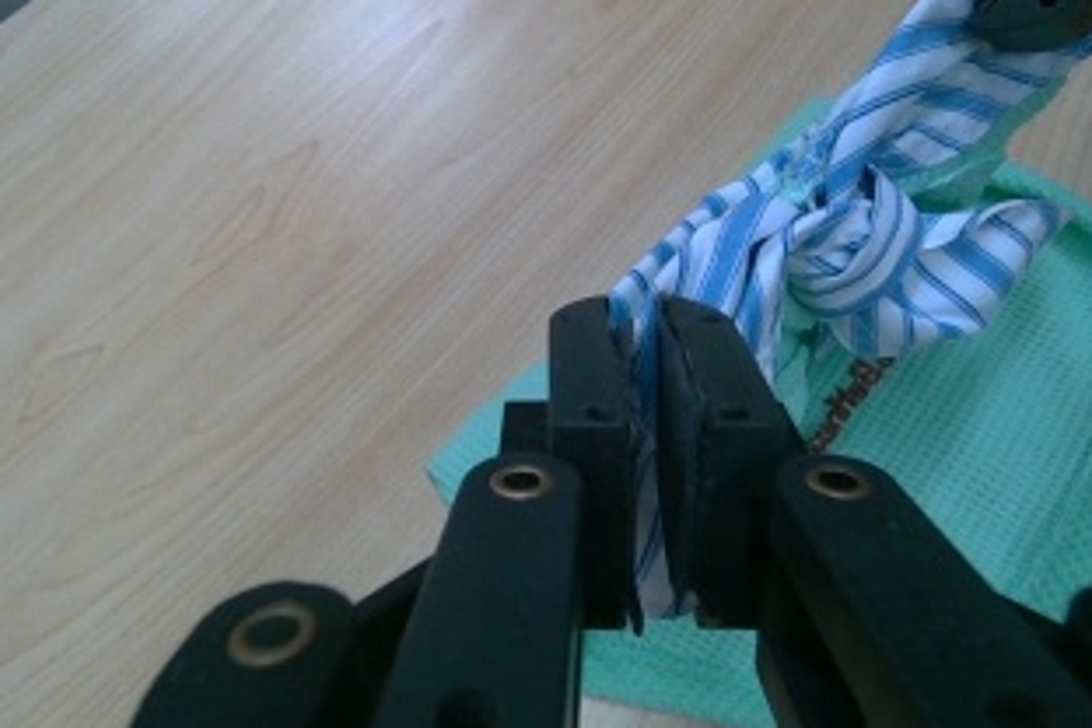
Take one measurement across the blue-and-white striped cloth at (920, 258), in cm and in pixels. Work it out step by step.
Real size ≈ 4.3 cm
Edges: (805, 133), (983, 327)
Size in pixels = √((983 - 805)² + (327 - 133)²) = 263 px
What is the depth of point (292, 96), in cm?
28.9
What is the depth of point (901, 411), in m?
0.19
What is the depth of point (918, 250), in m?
0.12
